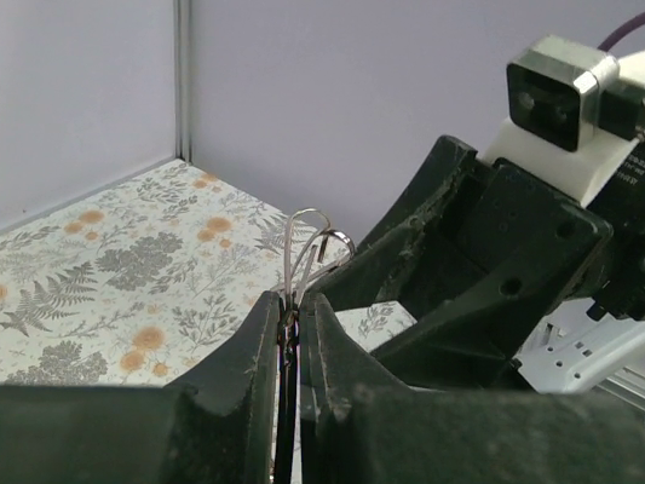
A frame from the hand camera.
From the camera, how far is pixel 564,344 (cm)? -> ~48.6 centimetres
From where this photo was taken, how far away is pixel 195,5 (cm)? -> ~86.0 centimetres
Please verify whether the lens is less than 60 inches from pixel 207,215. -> yes
